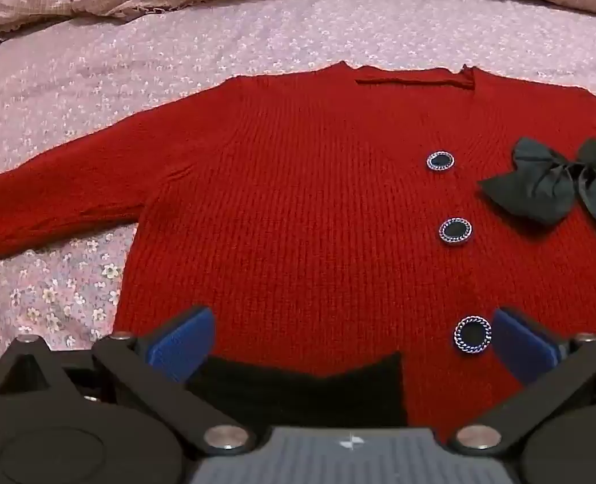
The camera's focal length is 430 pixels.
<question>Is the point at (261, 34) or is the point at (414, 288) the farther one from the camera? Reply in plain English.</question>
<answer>The point at (261, 34) is more distant.</answer>
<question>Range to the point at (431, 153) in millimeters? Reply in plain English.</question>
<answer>The depth is 320 mm.</answer>
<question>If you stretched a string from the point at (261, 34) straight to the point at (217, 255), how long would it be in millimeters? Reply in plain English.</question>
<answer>roughly 391 mm</answer>
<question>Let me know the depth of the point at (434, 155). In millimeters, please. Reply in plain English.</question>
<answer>I'd say 313 mm.</answer>
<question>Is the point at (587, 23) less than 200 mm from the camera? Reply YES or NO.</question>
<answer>NO</answer>
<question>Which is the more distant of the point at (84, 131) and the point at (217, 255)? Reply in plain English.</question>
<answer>The point at (84, 131) is the farther one.</answer>
